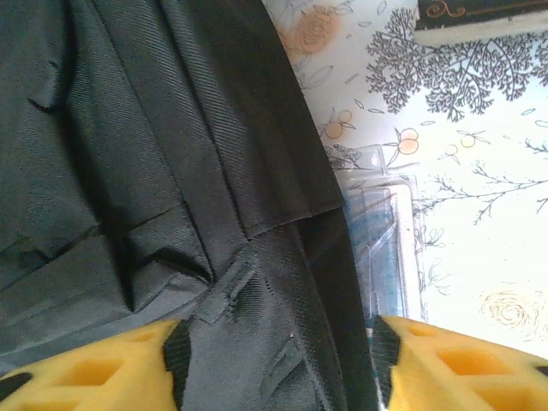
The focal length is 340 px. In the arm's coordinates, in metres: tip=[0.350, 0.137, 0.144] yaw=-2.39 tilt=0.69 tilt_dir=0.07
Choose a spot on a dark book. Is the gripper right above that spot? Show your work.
Dark book: at (446, 21)
Spot straight below the gripper: (394, 257)
Offset right in the picture: about 0.032 m
Offset up in the picture: about 0.121 m
Picture right, in the arm's axes = (cos(yaw), sin(yaw)) = (cos(-2.39), sin(-2.39)) = (-0.731, -0.683)
Picture up, in the arm's axes = (-sin(yaw), cos(yaw)) = (0.683, -0.731)
Move = offset right * picture right + offset up * picture up = 0.032 * (-0.731, -0.683) + 0.121 * (0.683, -0.731) = (0.059, -0.110) m
New position = tip + move = (0.350, 0.137) + (0.059, -0.110) = (0.409, 0.027) m
Distance to move = sqrt(0.059^2 + (-0.110)^2) = 0.125 m
Lined up (within 0.02 m)? 0.125 >= 0.02, so no
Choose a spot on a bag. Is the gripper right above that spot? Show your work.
Bag: at (169, 188)
Spot straight below the gripper: (394, 257)
Offset right in the picture: about -0.087 m
Offset up in the picture: about 0.043 m
Picture right, in the arm's axes = (cos(yaw), sin(yaw)) = (cos(-2.39), sin(-2.39)) = (-0.731, -0.683)
Picture up, in the arm's axes = (-sin(yaw), cos(yaw)) = (0.683, -0.731)
Move = offset right * picture right + offset up * picture up = -0.087 * (-0.731, -0.683) + 0.043 * (0.683, -0.731) = (0.093, 0.028) m
New position = tip + move = (0.350, 0.137) + (0.093, 0.028) = (0.443, 0.165) m
Distance to move = sqrt(0.093^2 + 0.028^2) = 0.097 m
Lined up (within 0.02 m)? 0.097 >= 0.02, so no
